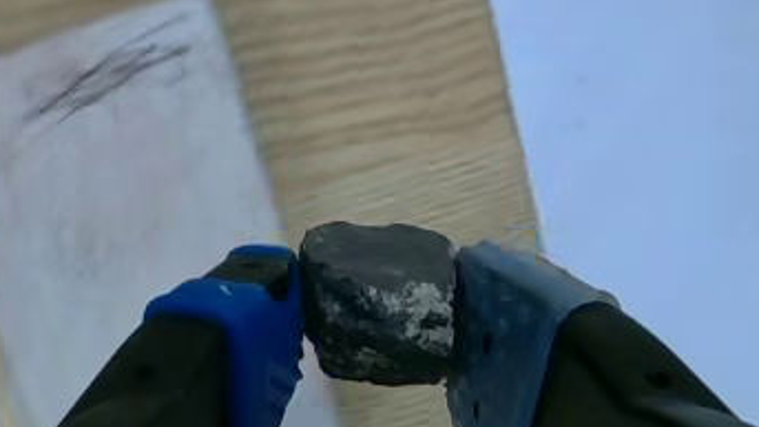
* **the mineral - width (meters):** 0.02
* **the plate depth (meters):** 0.17
